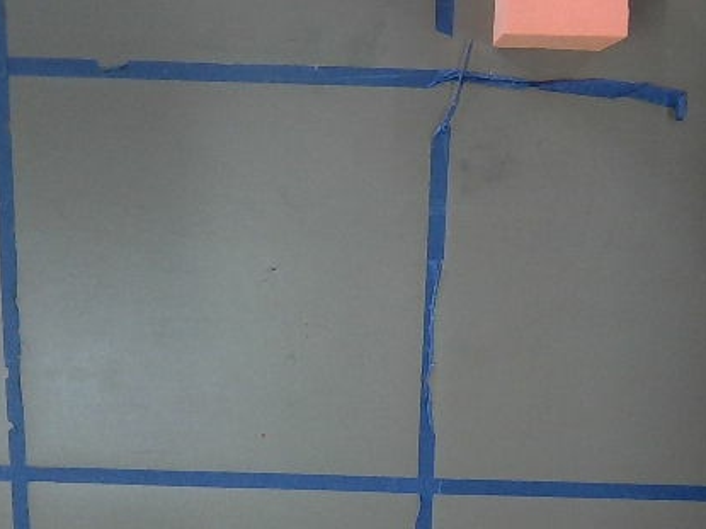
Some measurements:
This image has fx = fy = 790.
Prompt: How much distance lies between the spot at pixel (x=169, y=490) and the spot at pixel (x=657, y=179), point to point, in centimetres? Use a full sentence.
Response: The direct distance between the spot at pixel (x=169, y=490) and the spot at pixel (x=657, y=179) works out to 34.0 centimetres.

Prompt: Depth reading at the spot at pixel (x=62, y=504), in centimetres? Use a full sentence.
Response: The spot at pixel (x=62, y=504) appears at a camera distance of 49.3 centimetres.

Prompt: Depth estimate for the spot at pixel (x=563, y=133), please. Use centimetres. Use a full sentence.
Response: The distance from the camera to the spot at pixel (x=563, y=133) is 43.2 centimetres.

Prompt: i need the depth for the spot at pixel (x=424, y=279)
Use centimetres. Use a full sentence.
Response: From the viewpoint of this photo, the spot at pixel (x=424, y=279) is 45.2 centimetres away.

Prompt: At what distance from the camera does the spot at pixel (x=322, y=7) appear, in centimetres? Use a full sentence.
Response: In camera coordinates, the spot at pixel (x=322, y=7) has a depth of 43.2 centimetres.

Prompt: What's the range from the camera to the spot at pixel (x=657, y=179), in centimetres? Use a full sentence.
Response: Measured from the camera, the spot at pixel (x=657, y=179) is 43.1 centimetres away.

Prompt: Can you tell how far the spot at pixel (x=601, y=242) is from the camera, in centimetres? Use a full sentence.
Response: Looking through the camera, the spot at pixel (x=601, y=242) is about 44.0 centimetres away.

